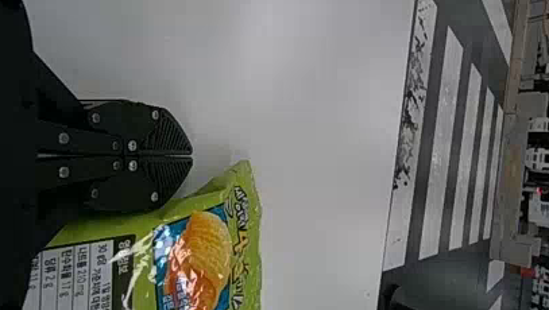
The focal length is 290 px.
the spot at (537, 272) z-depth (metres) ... 10.30
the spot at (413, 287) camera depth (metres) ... 2.63
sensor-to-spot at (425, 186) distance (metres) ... 2.63
